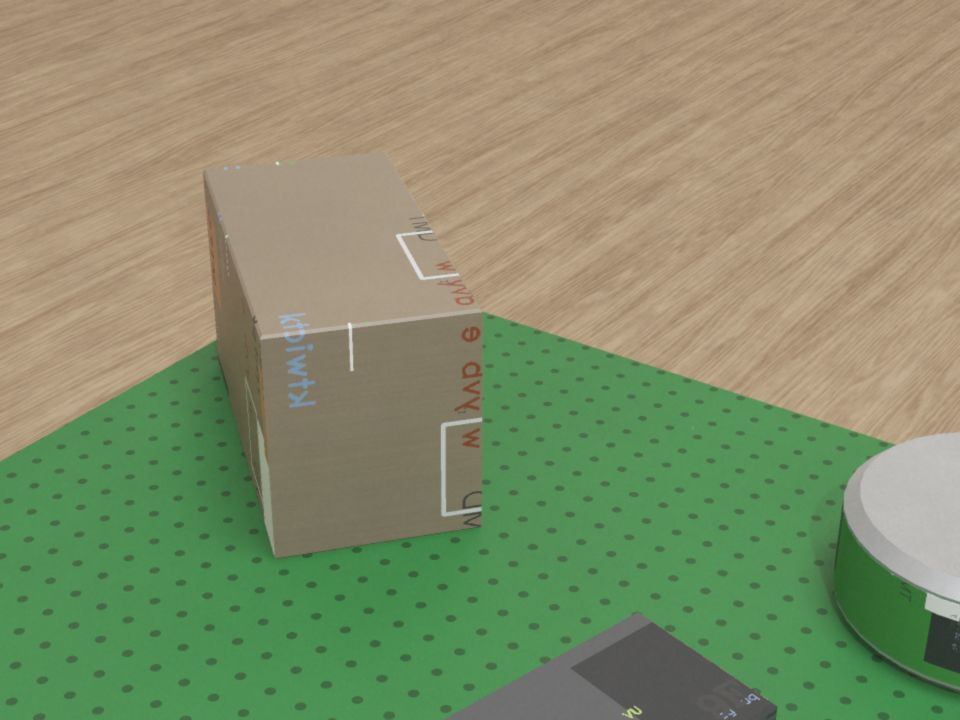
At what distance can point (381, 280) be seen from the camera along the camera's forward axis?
1.554ft

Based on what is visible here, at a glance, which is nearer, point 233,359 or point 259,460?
point 259,460

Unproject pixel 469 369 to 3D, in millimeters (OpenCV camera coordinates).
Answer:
(-3, 3, 466)

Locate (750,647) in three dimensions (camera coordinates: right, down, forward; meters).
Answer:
(0.073, 0.078, 0.445)

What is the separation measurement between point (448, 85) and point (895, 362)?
3.538 feet

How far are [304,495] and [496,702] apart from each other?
125 mm

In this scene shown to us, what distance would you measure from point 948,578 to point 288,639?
175 millimetres

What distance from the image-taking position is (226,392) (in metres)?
0.565

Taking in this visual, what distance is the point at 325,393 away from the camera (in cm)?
45.7

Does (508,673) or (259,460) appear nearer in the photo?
(508,673)

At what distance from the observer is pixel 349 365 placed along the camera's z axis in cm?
45.5

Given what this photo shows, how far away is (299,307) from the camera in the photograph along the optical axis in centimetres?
45.9

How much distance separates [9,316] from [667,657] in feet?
5.643

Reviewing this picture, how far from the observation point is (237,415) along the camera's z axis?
537 millimetres

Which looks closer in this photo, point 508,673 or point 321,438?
point 508,673

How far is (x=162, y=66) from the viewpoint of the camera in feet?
9.147

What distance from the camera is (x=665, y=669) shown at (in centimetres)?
37.4

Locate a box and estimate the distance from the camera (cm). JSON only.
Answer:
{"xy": [345, 353], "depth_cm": 45.3}
